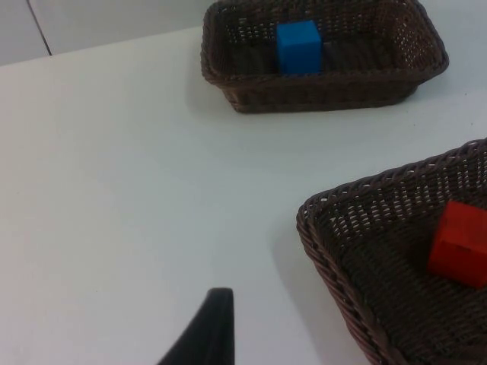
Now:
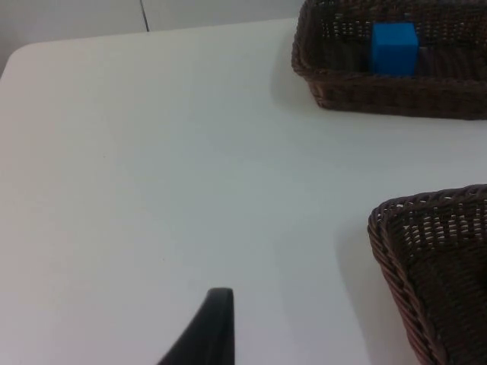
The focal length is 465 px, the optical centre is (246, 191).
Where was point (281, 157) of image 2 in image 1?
[205, 167]
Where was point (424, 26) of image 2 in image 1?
[325, 22]
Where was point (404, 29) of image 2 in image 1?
[306, 27]
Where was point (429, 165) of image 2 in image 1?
[347, 155]
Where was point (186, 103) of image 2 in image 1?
[101, 125]
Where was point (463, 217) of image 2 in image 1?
[383, 202]
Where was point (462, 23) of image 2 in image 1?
[359, 15]
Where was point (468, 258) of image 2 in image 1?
[394, 239]
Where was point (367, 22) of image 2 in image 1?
[270, 24]
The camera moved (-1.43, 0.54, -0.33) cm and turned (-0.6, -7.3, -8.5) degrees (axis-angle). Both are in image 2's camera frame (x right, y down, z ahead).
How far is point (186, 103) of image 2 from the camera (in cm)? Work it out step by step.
In image 1: (101, 125)
Lens distortion: small
With the camera's turn undone = (101, 125) rotated by (0.6, 7.3, 8.5) degrees = (175, 106)
Disparity in x = 175 - 186 = -11 px
Pixels from centre = 175 - 246 = -71 px
Depth = (focal length · move right - pixels from centre · move ahead) / disparity = (465 · (-1.43) - (-71) · (-0.33)) / (-11) = (-664.95 - 23.43) / (-11) = -688.38 / (-11) = 62.6 cm
